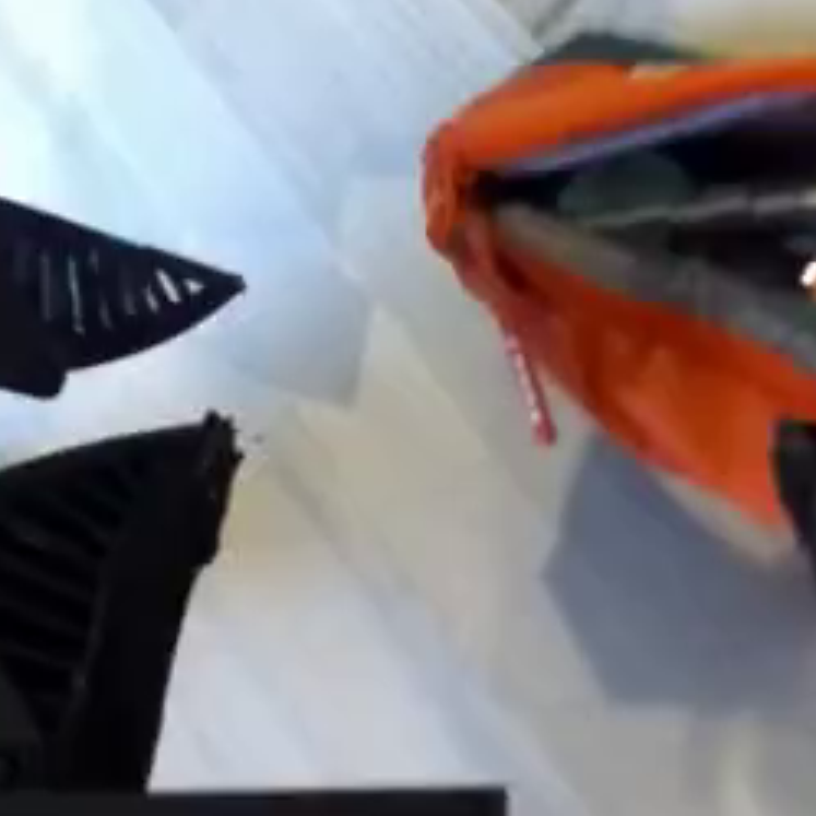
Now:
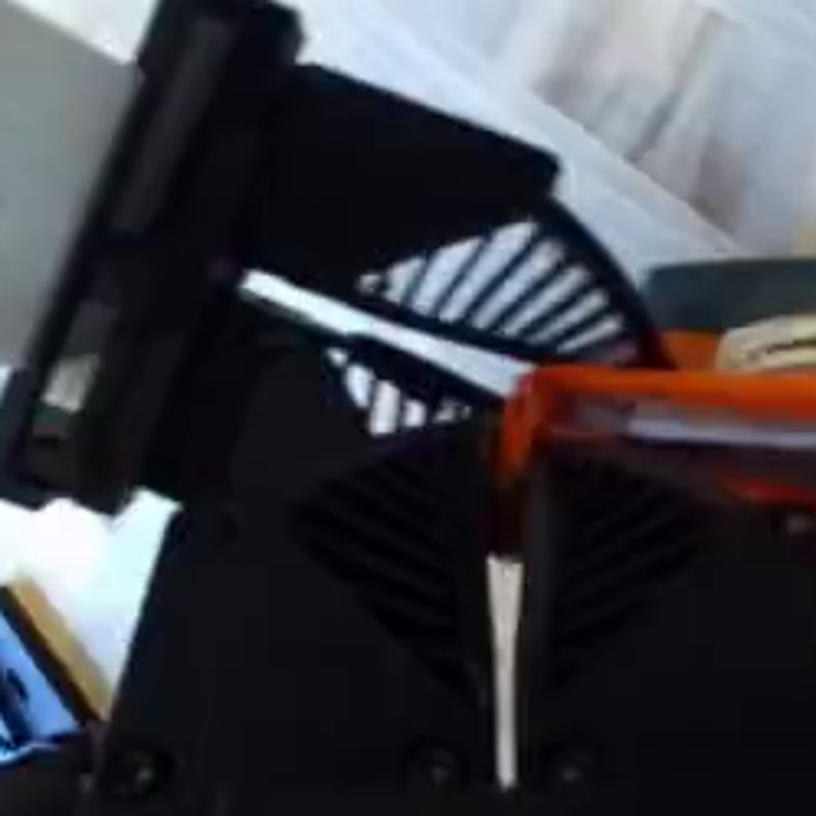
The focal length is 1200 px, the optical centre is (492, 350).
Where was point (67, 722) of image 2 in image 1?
out of view
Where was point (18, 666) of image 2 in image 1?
out of view
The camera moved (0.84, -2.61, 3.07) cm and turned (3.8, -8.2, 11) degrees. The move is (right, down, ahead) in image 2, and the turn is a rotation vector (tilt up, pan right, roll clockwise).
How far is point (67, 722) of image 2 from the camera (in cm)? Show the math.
In image 1: out of view, so can't triangulate
Depth by eye ≈ 45.6 cm
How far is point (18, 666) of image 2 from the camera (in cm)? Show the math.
In image 1: out of view, so can't triangulate
Depth by eye ≈ 47.0 cm
